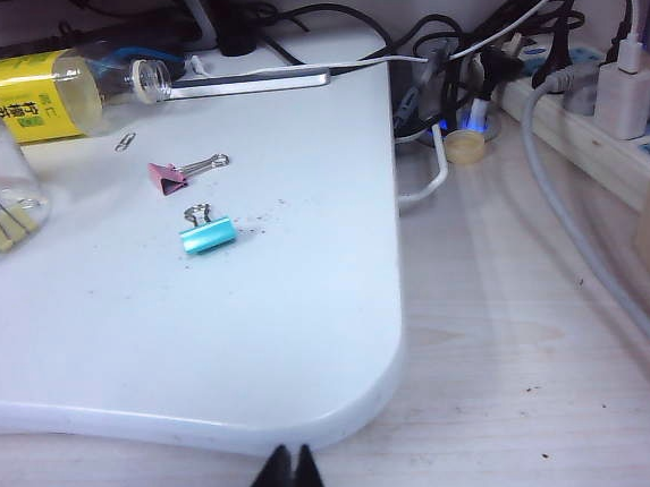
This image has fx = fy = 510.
1. For my depth test, please say which of the surface at [372, 375] and the teal clip seen at [207, 235] is the farther object.
the teal clip seen at [207, 235]
2. Are the camera and the pink clip seen at [168, 177] separated by more than 0.2 metres? True or false?
true
3. Which sits further from the lens, the surface at [1, 292] or the surface at [452, 254]?
the surface at [452, 254]
4. The surface at [617, 127] closer than the surface at [168, 461]? True or false?
false
5. What distance separates the surface at [263, 418] from the camera?
0.187 metres
6. What is the distance between the camera and the surface at [415, 257]?
0.330 metres
7. If you stretched a string from the teal clip seen at [207, 235] straight to the pink clip seen at [168, 177], how long would it be?
0.080 metres
